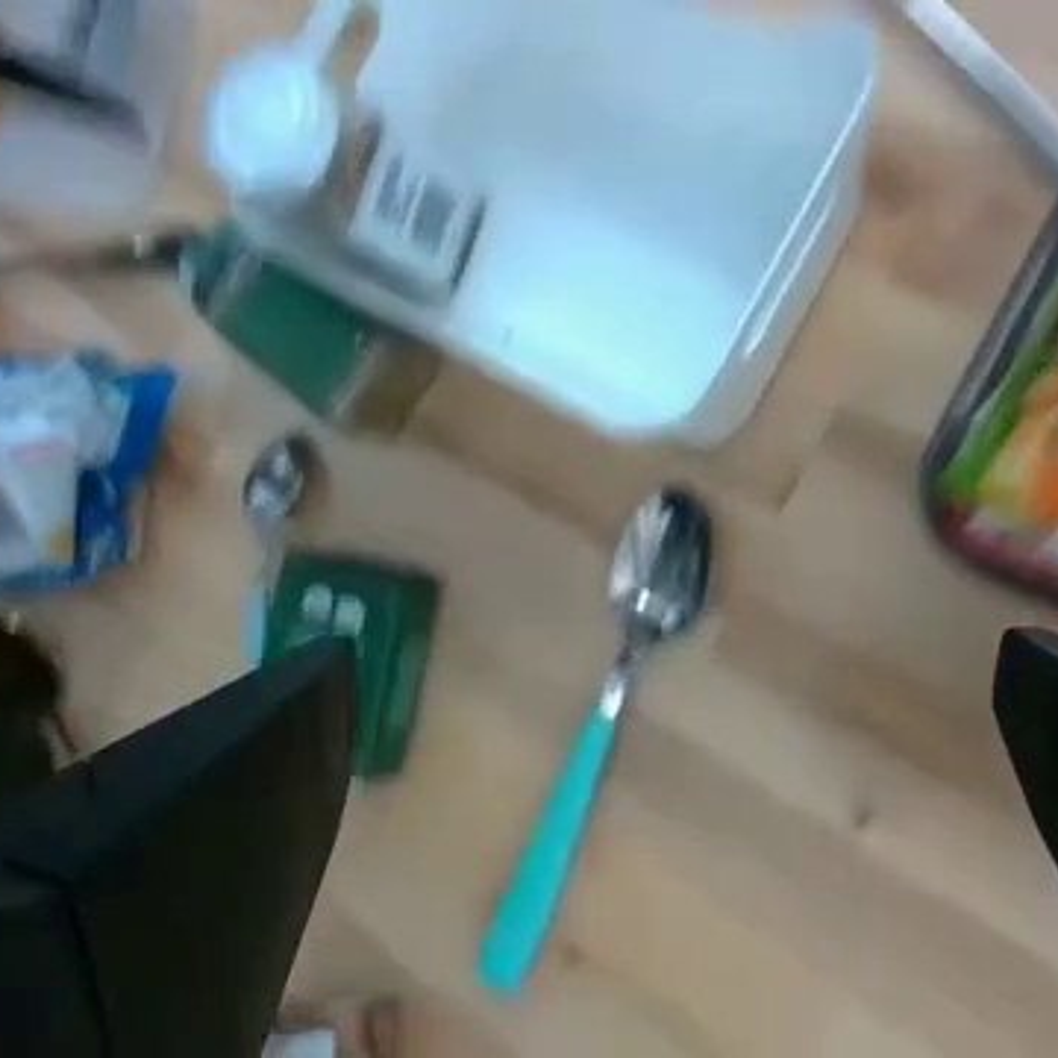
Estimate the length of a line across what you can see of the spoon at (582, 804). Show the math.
Actual size ≈ 19.3 cm
Edge pixels: (520, 988), (687, 496)
Size in the image = √((687 − 520)² + (988 − 496)²) = 520 px
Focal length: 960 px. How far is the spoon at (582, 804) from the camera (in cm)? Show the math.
Distance from the camera = focal length × actual size / size in the image = 960 × 19.3 / 520 = 35.6 cm
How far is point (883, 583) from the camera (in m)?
0.33
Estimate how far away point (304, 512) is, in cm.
40.8
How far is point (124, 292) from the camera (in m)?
0.45
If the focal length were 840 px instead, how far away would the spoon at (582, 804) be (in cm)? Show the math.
Distance from the camera = focal length × actual size / size in the image = 840 × 19.3 / 520 = 31.2 cm
